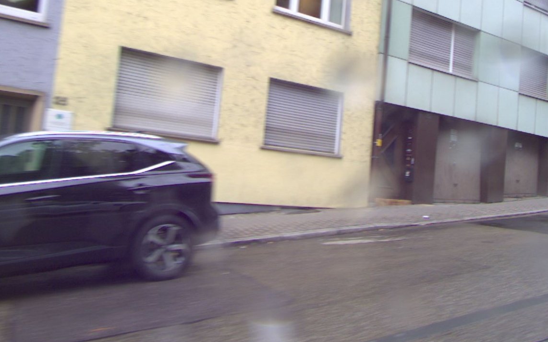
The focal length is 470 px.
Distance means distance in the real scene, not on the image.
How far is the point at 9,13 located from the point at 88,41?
3.89 ft

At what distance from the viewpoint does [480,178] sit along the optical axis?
528 inches

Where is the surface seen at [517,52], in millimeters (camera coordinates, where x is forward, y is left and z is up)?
(14238, -7463, 3491)

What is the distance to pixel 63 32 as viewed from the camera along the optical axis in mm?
7543

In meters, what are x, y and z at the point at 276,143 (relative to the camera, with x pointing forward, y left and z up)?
(9.77, -0.05, 0.56)

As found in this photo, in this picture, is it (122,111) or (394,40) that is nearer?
(122,111)

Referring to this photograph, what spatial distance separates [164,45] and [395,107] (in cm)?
617

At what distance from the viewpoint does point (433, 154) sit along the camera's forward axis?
497 inches

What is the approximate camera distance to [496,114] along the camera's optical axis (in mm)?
13373

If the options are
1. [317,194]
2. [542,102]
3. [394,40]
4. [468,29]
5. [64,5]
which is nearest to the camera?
[64,5]

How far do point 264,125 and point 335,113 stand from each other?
72.0 inches

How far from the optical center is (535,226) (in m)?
8.30

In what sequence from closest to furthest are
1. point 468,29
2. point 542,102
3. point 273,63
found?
point 273,63, point 468,29, point 542,102

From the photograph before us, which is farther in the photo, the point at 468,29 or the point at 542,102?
the point at 542,102

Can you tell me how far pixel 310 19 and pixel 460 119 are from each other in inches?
224

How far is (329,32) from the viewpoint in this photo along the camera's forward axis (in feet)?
33.8

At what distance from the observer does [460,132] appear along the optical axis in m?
13.2

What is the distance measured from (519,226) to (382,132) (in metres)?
4.14

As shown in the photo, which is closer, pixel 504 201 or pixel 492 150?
pixel 504 201

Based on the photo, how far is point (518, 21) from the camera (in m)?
13.7

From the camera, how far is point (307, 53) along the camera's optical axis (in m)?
9.99

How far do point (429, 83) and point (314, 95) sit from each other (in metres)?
3.46

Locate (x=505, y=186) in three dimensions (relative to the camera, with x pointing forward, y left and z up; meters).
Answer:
(14.35, -6.96, -0.43)
